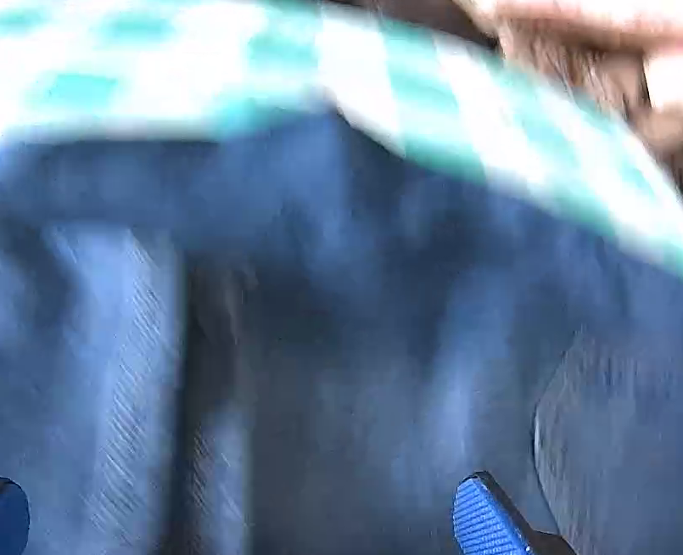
Report the depth value at the spot at pixel 150,14. (in millimeters) Format: JSON
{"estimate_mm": 390}

Along the viewing direction, how far away is the spot at pixel 478,414 (millimeters)? Format: JSON
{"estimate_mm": 189}

Seen from the camera, which is farther off, the spot at pixel 270,372 or the spot at pixel 503,93? Format: JSON
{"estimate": "spot at pixel 503,93"}

How far from the camera would you say the spot at pixel 137,353 is (millimeters)? Format: JSON
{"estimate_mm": 159}

Where along the depth axis is the spot at pixel 506,72, counting from the camera (millimeters)? Format: JSON
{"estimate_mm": 513}

In this picture, how far from the camera is the spot at pixel 162,468 (millimeters)? Format: JSON
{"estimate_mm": 139}

Please compute the straight-line distance between the spot at pixel 150,14 and the spot at pixel 503,93. (in millimeters) Format: JSON
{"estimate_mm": 324}

